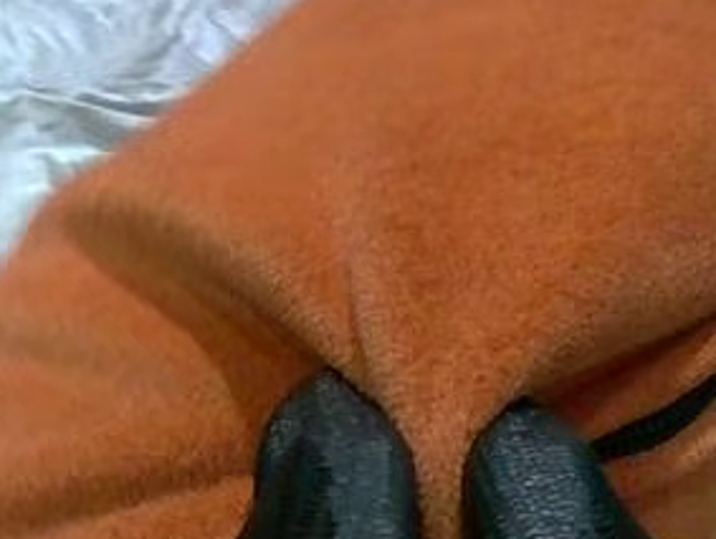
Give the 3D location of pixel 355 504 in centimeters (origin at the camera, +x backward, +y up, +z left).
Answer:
(-7.1, -1.7, 0.0)

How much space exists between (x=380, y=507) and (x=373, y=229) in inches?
1.34

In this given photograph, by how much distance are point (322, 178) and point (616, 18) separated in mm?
45

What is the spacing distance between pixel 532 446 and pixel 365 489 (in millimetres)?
13

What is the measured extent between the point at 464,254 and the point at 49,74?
0.93m

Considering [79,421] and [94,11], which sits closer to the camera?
[79,421]

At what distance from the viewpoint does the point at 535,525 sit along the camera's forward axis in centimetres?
7.0

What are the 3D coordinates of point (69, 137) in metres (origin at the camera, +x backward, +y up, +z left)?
(-0.761, 0.096, 0.212)

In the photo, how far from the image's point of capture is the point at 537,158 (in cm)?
10.4

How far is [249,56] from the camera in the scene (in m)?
0.15

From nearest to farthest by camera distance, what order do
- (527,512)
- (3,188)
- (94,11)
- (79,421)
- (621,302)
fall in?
(527,512)
(621,302)
(79,421)
(3,188)
(94,11)

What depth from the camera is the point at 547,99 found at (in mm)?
111

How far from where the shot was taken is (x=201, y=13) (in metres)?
1.13

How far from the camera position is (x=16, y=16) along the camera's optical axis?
1.07m

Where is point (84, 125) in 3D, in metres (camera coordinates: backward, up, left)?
(-0.767, 0.106, 0.202)

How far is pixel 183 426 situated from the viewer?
0.11 meters

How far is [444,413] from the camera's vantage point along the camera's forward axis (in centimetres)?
8.3

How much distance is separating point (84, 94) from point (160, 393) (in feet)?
2.34

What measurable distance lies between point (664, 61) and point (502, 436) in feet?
0.20

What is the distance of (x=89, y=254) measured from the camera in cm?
13.5

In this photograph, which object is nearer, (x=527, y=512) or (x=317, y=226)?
(x=527, y=512)

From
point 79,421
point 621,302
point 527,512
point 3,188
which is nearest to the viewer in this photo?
point 527,512
